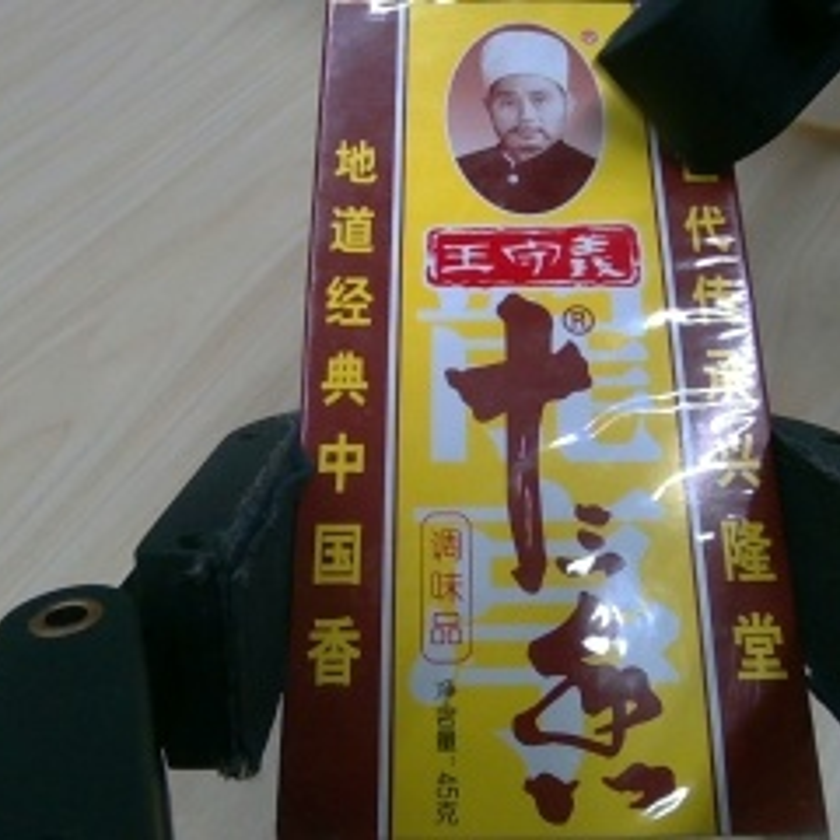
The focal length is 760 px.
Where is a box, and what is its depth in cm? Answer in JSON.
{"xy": [544, 691], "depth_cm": 7.5}
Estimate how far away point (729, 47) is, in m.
0.080
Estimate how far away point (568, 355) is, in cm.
8.6
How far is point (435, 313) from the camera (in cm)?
8.7
